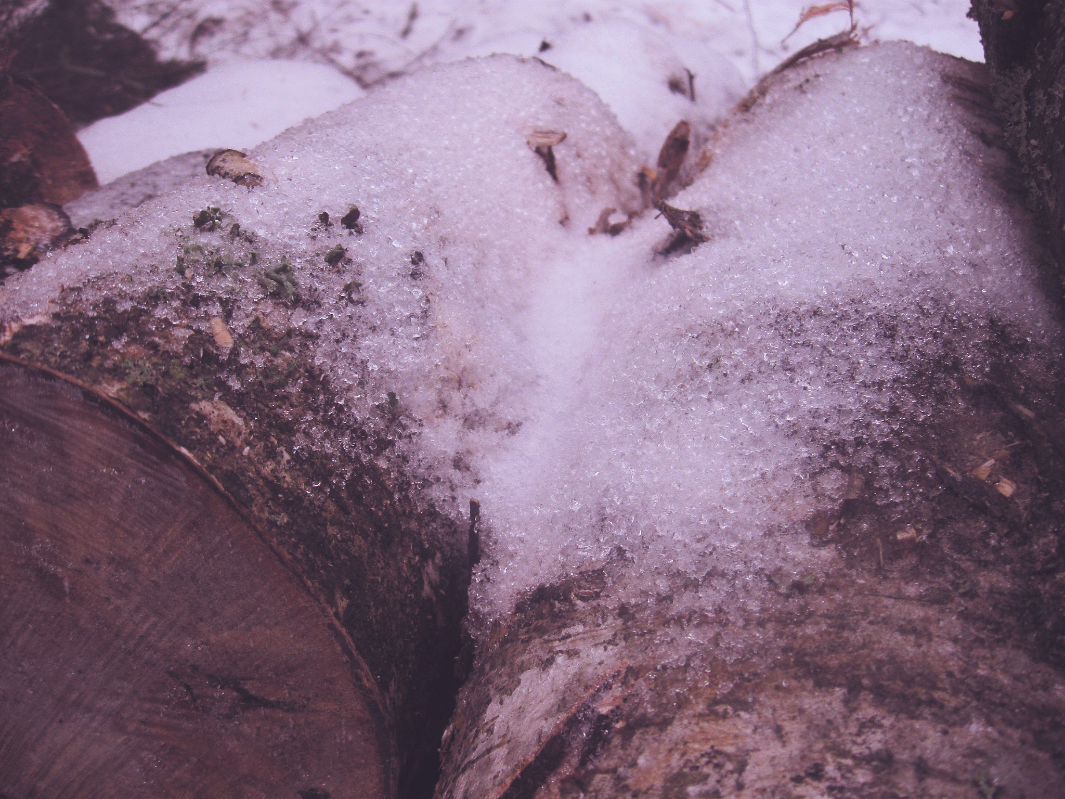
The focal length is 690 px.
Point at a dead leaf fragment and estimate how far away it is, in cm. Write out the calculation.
Position in the image: (672, 157)
Endpoints: (657, 198), (685, 119)
Apparent span = √((685 − 657)² + (198 − 119)²) = 84 px
Physical span ≈ 4.5 cm
Depth = focal length × physical span / apparent span = 690 × 4.5 / 84 = 37.0 cm
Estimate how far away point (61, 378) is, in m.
0.193
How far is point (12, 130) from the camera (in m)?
0.309
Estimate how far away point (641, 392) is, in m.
0.261
